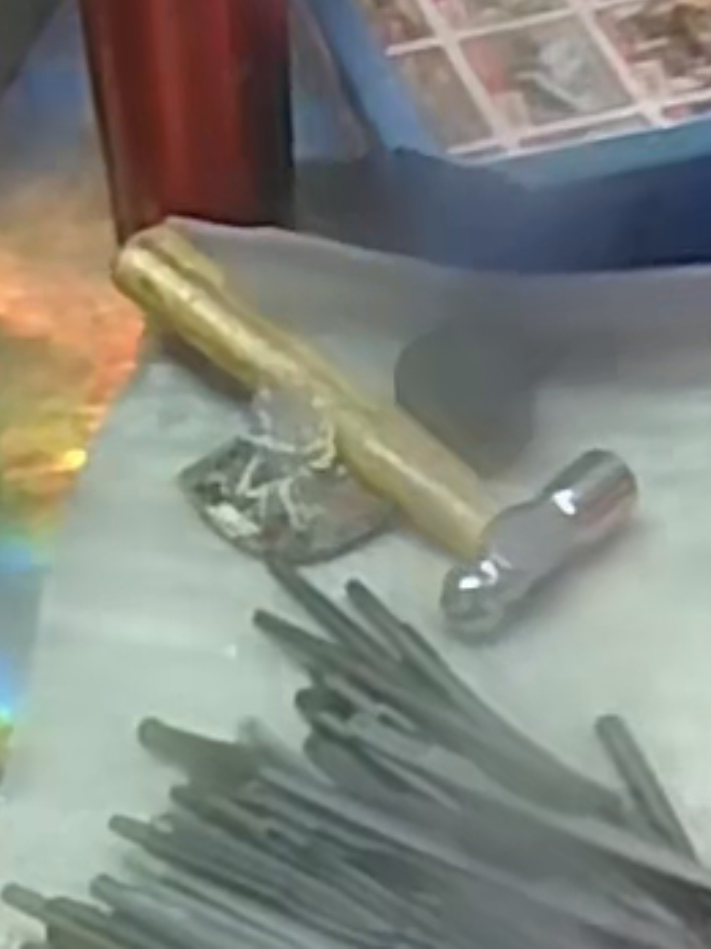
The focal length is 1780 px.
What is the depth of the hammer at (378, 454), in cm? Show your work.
Edge pixels: (152, 225), (520, 606)
Physical size across the line of sight ≈ 14.6 cm
Size in the image = √((520 − 152)² + (606 − 225)²) = 530 px
Distance = focal length × physical size ÷ size in the image = 1780 × 14.6 ÷ 530 = 49.0 cm
